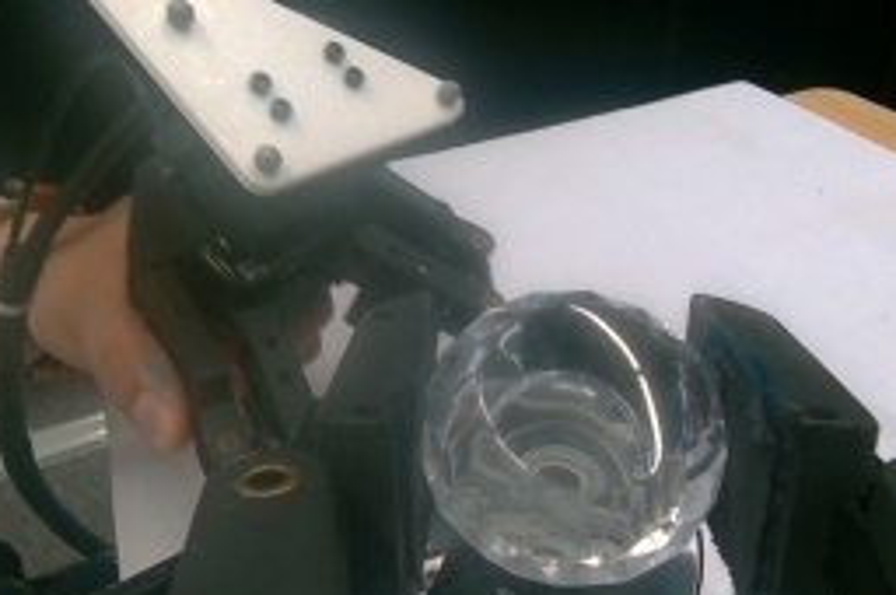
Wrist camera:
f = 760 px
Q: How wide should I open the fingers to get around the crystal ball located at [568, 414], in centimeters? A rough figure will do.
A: 3 cm
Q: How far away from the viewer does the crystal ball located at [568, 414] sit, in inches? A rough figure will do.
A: 3 in
